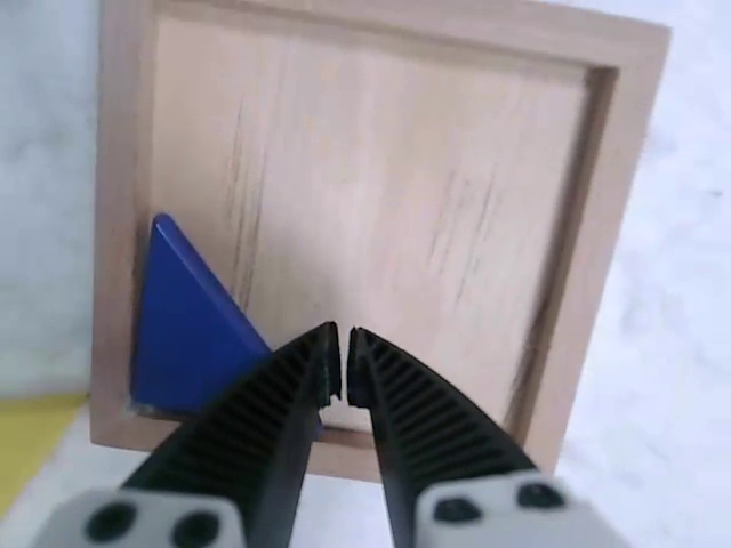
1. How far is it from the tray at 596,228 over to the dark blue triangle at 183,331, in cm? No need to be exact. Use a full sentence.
The segment joining the tray at 596,228 and the dark blue triangle at 183,331 has a length of 11 cm.
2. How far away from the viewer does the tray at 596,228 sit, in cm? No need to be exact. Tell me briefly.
The tray at 596,228 is at a depth of 13 cm.
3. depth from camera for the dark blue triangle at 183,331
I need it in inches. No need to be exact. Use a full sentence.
Seen from the camera, the dark blue triangle at 183,331 lies at a depth of 5 in.
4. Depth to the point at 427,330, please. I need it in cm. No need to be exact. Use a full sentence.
The camera is separated from the point at 427,330 by 14 cm.
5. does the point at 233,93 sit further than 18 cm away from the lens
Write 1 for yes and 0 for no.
0
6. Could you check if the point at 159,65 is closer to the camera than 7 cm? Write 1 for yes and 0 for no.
0
